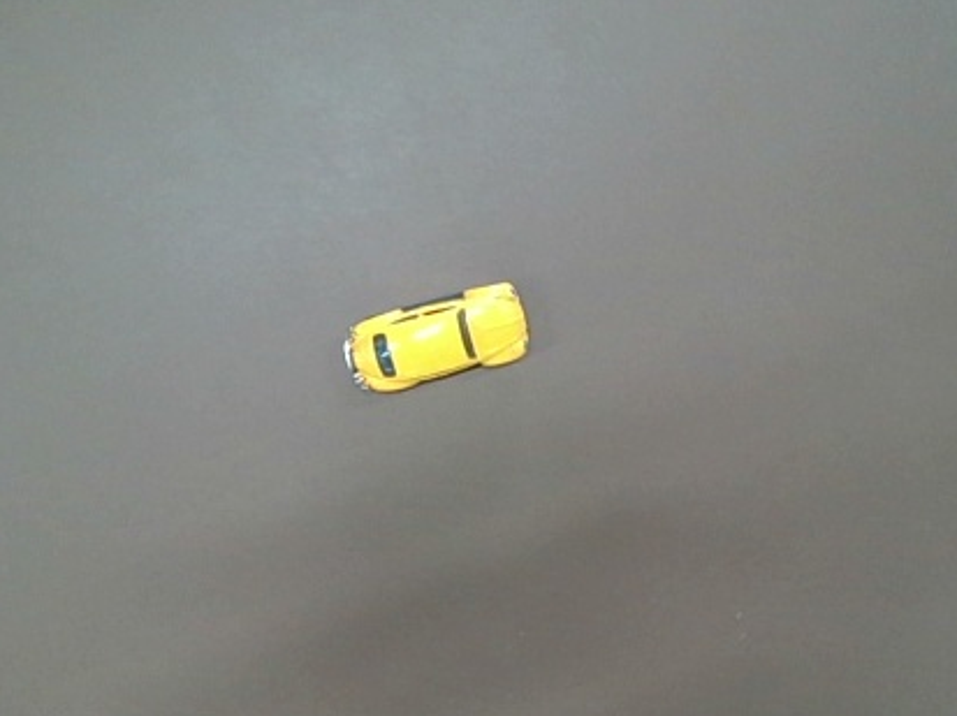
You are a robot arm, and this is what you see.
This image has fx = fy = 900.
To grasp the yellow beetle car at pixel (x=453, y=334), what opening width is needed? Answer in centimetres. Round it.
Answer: About 4 cm.
